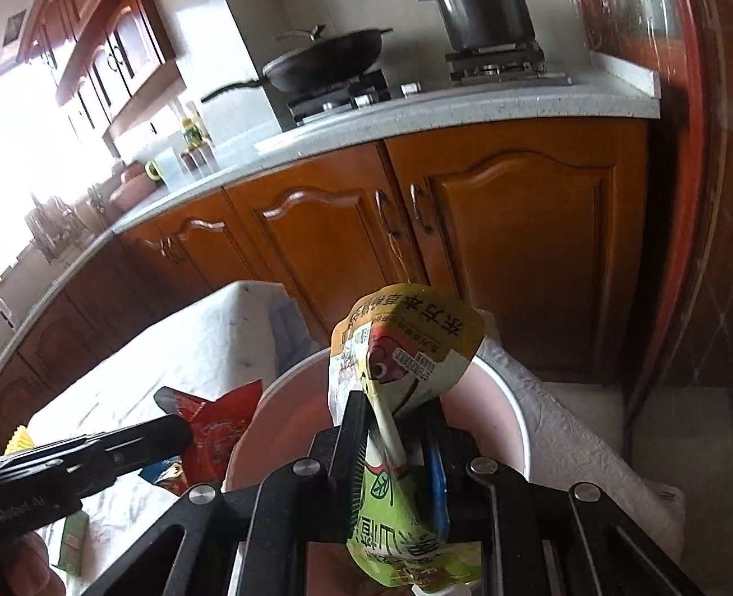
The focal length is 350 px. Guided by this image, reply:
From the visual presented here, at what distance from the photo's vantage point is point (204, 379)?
32.4cm

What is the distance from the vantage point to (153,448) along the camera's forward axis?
0.117 metres

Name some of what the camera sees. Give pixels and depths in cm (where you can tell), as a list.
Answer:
- wrapper (213,421): 14.6 cm
- pink round trash bin (501,404): 19.8 cm
- green carton (71,538)

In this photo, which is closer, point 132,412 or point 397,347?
point 397,347

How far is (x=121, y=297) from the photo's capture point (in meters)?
1.281

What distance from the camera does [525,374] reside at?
44.5cm

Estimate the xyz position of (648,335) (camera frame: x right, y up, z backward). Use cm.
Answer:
(58.8, -7.3, -54.6)

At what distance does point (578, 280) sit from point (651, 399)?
363mm

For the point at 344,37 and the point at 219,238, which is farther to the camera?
the point at 219,238

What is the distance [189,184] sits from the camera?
2.939 ft

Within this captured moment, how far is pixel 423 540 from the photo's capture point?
0.277 feet

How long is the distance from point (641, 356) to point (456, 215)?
52.5 cm

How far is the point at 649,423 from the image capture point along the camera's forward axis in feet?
1.948

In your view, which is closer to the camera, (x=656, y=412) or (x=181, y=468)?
(x=181, y=468)

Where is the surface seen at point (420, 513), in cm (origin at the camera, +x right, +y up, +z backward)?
(1.5, -6.4, -8.7)

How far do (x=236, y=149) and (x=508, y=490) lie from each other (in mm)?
1250

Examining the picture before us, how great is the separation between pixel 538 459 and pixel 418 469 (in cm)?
33.9

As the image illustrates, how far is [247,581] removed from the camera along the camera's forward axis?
0.043 metres
